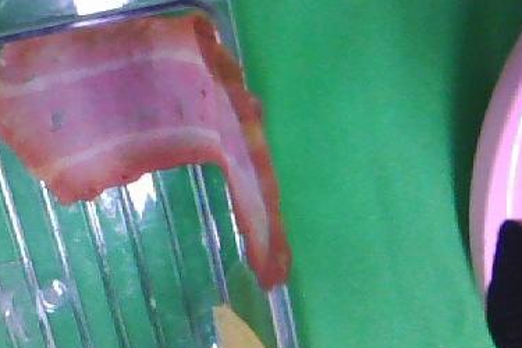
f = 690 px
The straight-line distance between the gripper tips and the bacon strip at x=98, y=107 is 8 cm.
